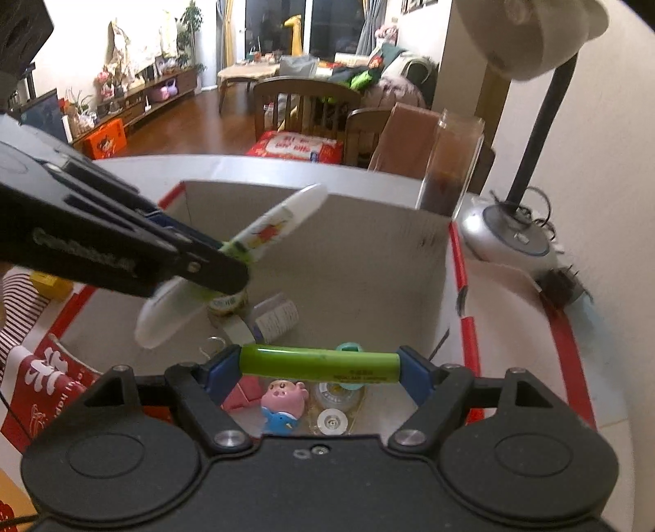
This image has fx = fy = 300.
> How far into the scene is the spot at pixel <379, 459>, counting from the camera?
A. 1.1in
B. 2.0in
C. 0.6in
B
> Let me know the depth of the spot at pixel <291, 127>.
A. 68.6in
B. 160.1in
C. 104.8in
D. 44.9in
A
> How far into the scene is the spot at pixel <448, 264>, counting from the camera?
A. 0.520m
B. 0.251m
B
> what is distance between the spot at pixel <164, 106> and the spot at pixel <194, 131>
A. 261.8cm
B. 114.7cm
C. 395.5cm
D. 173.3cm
B
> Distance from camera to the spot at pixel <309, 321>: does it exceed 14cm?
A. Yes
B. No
A
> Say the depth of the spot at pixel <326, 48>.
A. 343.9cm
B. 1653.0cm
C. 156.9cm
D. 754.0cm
A
